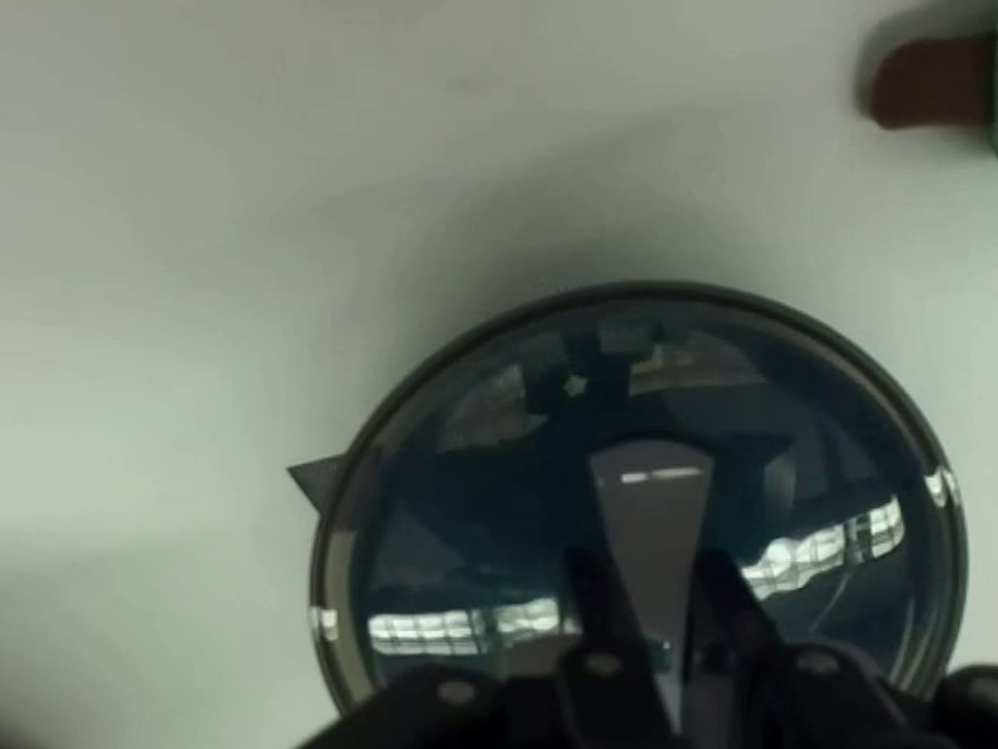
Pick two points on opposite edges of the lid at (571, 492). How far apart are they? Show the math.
True span ≈ 10.6 cm
Opposite edges: (329, 498), (953, 483)
Apparent span = sqrt((953 - 329)^2 + (498 - 483)^2) = 624 px
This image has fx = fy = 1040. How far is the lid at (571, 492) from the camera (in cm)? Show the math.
Distance from the camera = focal length * true span / apparent span = 1040 * 10.6 / 624 = 17.7 cm
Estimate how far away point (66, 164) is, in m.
0.194
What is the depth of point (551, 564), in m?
0.179
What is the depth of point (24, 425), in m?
0.219
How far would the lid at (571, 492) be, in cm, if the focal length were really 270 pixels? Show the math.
Distance from the camera = focal length * true span / apparent span = 270 * 10.6 / 624 = 4.6 cm
